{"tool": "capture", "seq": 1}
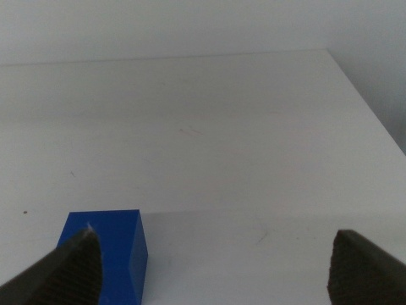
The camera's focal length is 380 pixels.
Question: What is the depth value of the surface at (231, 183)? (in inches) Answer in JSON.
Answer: {"value_in": 15.0}

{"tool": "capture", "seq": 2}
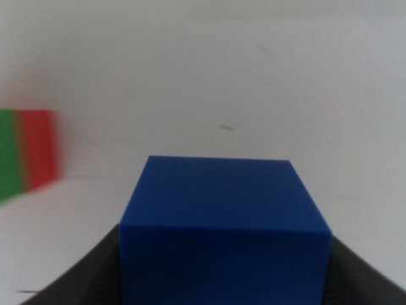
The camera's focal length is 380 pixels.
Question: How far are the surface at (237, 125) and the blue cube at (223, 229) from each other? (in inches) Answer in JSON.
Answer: {"value_in": 7.0}

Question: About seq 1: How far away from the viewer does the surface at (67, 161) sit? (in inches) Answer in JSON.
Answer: {"value_in": 16.4}

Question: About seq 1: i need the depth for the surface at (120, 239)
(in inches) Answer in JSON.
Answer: {"value_in": 10.2}

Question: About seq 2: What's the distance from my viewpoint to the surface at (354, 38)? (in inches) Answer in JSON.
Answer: {"value_in": 10.4}

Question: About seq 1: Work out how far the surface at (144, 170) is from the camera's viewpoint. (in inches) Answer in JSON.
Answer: {"value_in": 15.8}

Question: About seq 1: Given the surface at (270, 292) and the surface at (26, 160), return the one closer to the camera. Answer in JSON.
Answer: {"value": "surface at (270, 292)"}

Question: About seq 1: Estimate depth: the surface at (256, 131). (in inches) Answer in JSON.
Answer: {"value_in": 17.7}

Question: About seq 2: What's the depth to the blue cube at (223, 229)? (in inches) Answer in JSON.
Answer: {"value_in": 4.1}

